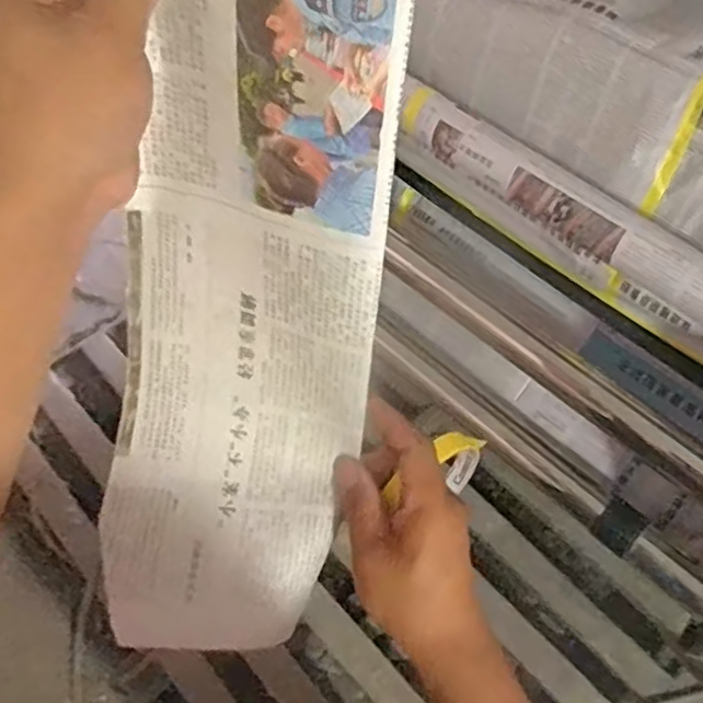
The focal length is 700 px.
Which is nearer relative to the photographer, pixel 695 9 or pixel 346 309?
pixel 346 309

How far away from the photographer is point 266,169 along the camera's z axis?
0.331 m

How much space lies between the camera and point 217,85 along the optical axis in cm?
32.2

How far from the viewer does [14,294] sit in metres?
0.300

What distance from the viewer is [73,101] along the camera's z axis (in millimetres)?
275

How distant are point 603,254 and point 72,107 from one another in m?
0.464

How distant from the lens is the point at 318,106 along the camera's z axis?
0.303 m

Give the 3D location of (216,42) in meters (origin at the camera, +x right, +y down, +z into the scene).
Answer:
(-0.057, -0.134, 0.311)

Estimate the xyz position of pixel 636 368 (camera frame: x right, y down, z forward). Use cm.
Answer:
(37.9, 2.3, 88.2)

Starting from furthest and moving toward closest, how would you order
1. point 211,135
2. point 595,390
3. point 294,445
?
point 595,390
point 294,445
point 211,135

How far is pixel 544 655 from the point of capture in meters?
1.381

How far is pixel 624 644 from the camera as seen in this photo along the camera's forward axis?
136.9 centimetres

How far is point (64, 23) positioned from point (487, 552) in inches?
59.27

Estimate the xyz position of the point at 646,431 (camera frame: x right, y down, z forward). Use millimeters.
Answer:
(390, 107, 876)

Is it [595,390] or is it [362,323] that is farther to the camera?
[595,390]

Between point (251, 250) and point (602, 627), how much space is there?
136.7 cm

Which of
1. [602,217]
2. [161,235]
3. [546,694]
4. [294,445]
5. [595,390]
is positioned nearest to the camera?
[161,235]

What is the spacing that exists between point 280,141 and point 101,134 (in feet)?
0.244

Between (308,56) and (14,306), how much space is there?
15.7cm

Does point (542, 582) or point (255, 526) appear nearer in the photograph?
point (255, 526)

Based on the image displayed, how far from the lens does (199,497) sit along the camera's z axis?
1.351 feet

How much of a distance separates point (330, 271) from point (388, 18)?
0.120 m

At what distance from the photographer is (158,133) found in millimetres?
347
